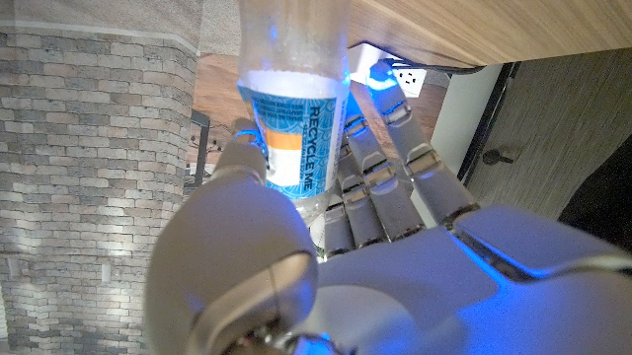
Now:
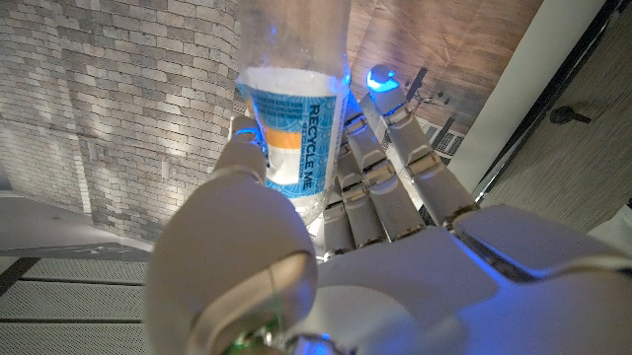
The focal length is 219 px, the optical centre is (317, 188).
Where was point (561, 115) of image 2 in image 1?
[490, 158]
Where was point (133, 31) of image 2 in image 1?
[71, 146]
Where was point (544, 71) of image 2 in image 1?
[470, 122]
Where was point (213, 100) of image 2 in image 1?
[161, 196]
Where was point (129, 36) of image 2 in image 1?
[66, 152]
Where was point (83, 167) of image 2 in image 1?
[0, 287]
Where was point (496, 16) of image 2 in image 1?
[413, 104]
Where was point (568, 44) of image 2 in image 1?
[482, 101]
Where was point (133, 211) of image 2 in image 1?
[64, 325]
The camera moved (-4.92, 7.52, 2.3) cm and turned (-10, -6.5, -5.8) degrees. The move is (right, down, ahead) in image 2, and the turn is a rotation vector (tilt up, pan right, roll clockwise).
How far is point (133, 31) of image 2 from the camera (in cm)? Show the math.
Same point in image 1: (71, 146)
Lens distortion: small, but non-square pixels can throw off triangulation
Estimated depth ≈ 37.9 cm
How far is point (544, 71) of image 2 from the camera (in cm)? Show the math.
Same point in image 1: (470, 122)
Lens distortion: small, but non-square pixels can throw off triangulation
Estimated depth ≈ 121.3 cm
